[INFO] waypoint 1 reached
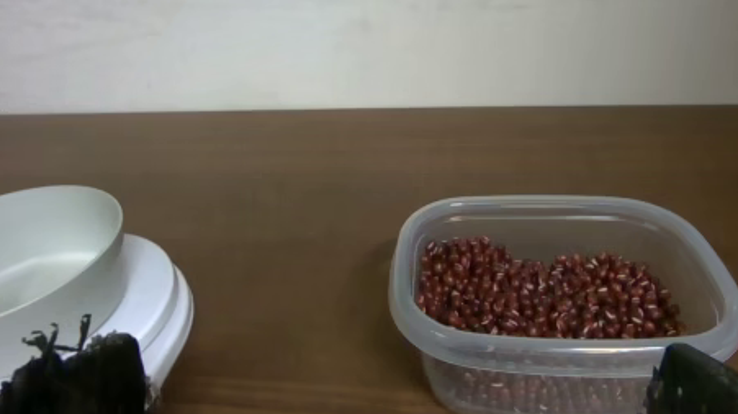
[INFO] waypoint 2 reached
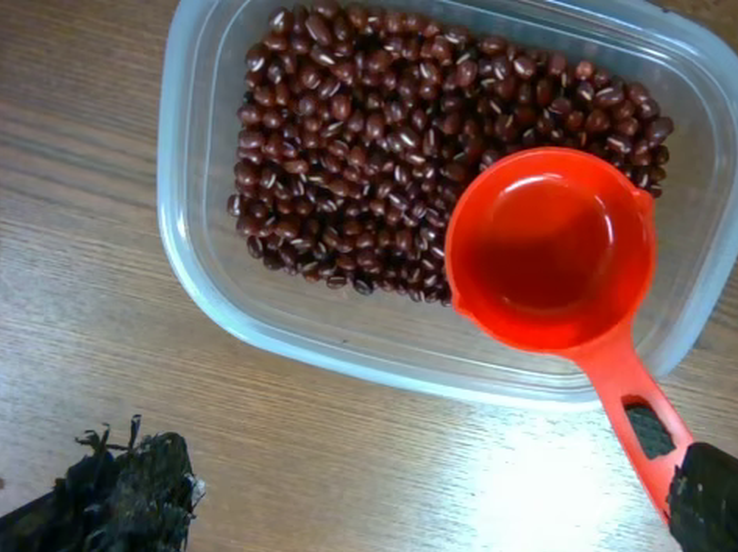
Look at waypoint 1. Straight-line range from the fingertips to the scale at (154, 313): 248 millimeters.
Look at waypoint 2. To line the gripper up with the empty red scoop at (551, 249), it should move 34 millimeters right and 15 millimeters up.
